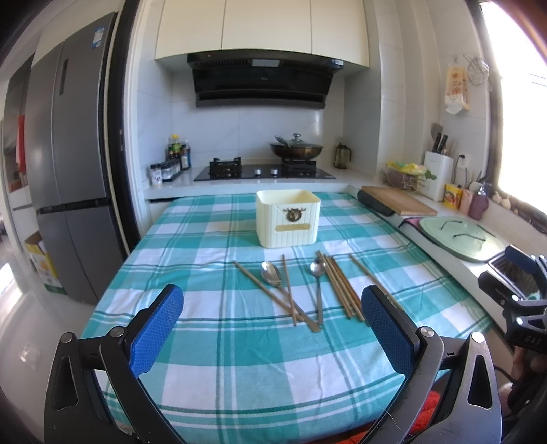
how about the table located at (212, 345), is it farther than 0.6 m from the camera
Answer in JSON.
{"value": false}

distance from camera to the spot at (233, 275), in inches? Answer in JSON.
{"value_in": 18.0}

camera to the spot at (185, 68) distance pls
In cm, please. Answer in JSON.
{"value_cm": 101.0}

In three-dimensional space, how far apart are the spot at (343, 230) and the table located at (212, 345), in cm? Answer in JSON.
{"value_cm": 53.3}

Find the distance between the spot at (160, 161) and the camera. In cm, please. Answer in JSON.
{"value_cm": 110.2}

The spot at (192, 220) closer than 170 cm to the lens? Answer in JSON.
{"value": true}

